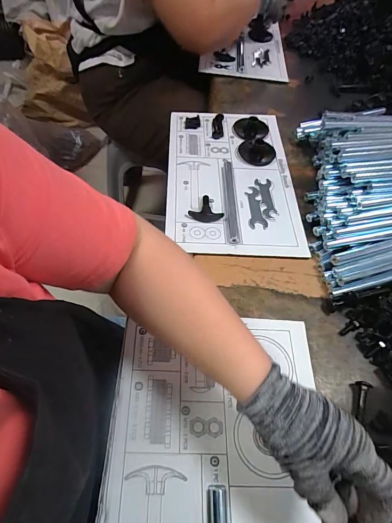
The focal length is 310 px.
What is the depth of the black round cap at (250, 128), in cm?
63.8
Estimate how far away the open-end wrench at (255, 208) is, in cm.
52.7
